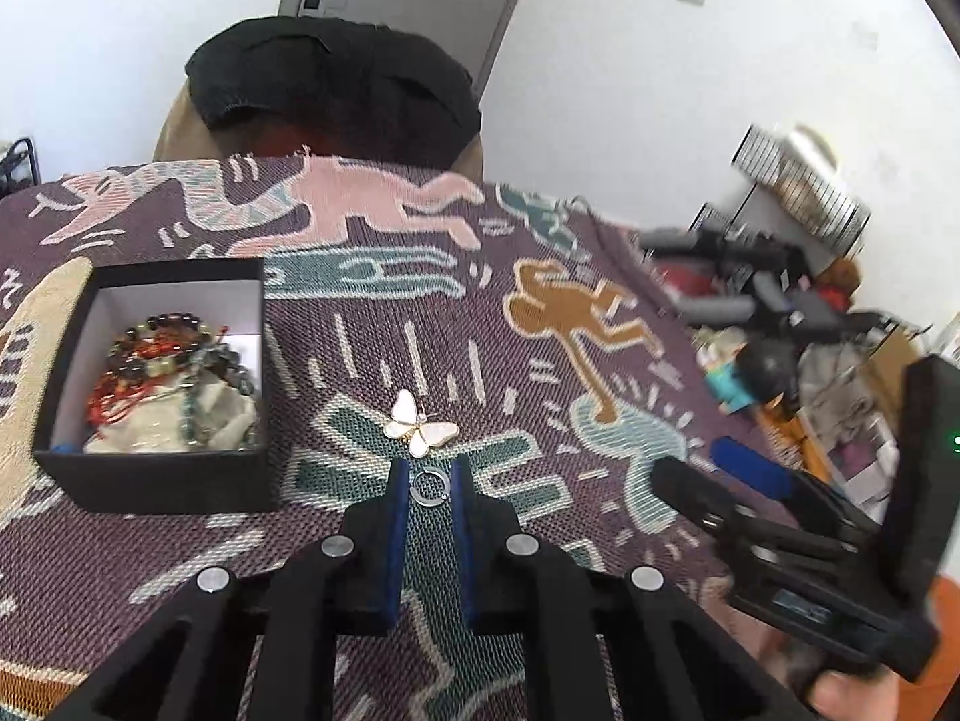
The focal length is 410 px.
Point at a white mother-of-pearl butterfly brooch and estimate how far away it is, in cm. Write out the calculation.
Pixel: (409, 423)
Endpoints: (391, 410), (441, 445)
Size in pixels = √((441 − 391)² + (445 − 410)²) = 61 px
Real size ≈ 3.4 cm
Depth = focal length × real size / size in pixels = 410 × 3.4 / 61 = 22.9 cm
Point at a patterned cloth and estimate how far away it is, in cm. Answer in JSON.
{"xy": [517, 312], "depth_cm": 33.1}
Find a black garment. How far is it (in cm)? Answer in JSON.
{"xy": [376, 89], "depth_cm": 51.3}
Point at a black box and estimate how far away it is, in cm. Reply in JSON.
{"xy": [220, 291], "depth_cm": 20.4}
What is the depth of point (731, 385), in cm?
32.8
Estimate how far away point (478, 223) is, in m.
0.419
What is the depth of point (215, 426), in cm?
17.0
